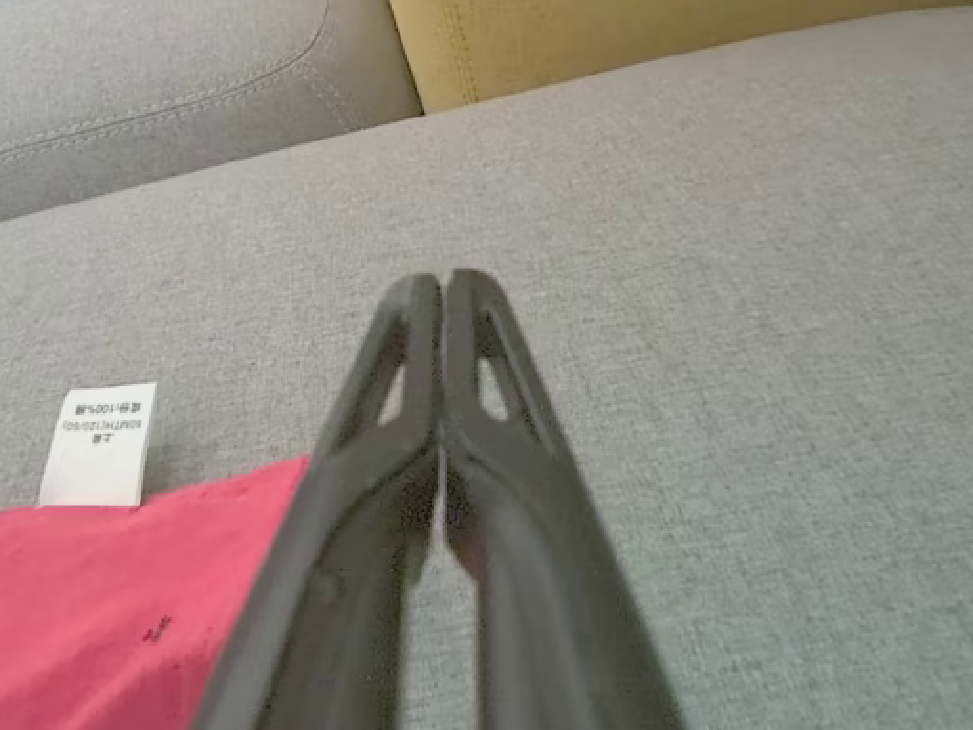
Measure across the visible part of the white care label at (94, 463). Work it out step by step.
Real span ~ 3.0 cm
Edge pixels: (88, 506), (105, 388)
Span in the image = sqrt((105 - 88)**2 + (506 - 388)**2) = 119 px
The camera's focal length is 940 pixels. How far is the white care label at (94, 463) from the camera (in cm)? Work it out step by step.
Depth = focal length * real span / span in the image = 940 * 3.0 / 119 = 23.7 cm
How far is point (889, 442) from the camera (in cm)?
21.2
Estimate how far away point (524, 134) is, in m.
0.358
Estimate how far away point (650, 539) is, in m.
0.204
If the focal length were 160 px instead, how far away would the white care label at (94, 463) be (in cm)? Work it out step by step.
Depth = focal length * real span / span in the image = 160 * 3.0 / 119 = 4.0 cm
